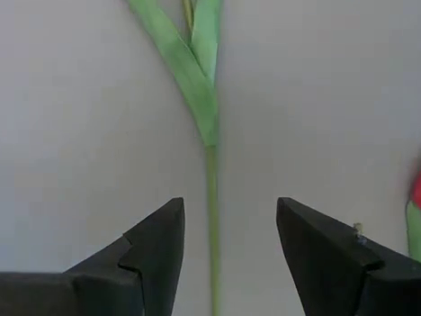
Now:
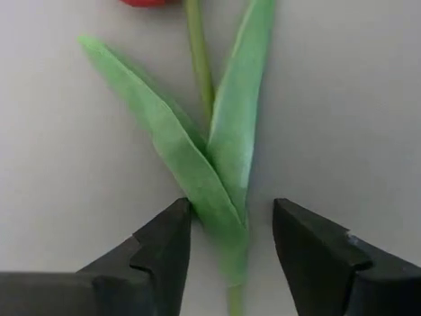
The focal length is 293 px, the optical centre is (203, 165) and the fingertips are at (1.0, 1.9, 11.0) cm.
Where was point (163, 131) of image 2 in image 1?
[164, 34]
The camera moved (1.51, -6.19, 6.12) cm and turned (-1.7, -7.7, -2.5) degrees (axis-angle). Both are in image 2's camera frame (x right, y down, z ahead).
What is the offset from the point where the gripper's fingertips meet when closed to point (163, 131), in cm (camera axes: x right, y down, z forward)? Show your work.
In image 1: (164, 34)
Lens distortion: small
With the camera's turn undone = (164, 34) rotated by (1.7, 7.7, 2.5) degrees = (209, 24)
Disparity in y = 24 - 131 = -107 px
Pixels from centre = 24 - 165 = -141 px
Depth = (focal length * move down - pixels from centre * move ahead) / disparity = (293 * (-6.19) - (-141) * 6.12) / (-107) = (-1813.67 - (-862.92)) / (-107) = -950.75 / (-107) = 8.9 cm
Right of the camera = (x - centre x) * depth / focal length = (163 - 203) * 8.9 / 293 = -1.2 cm
Down from the camera = (y - centre y) * depth / focal length = (131 - 165) * 8.9 / 293 = -1.0 cm
From the fingertips = (right, down, depth) - fingertips = (-1.2, -1.0, 8.9) - (1.0, 1.9, 11.0) = (-2.2, -2.9, -2.1) cm
Would the fingertips close on that exact spot? no
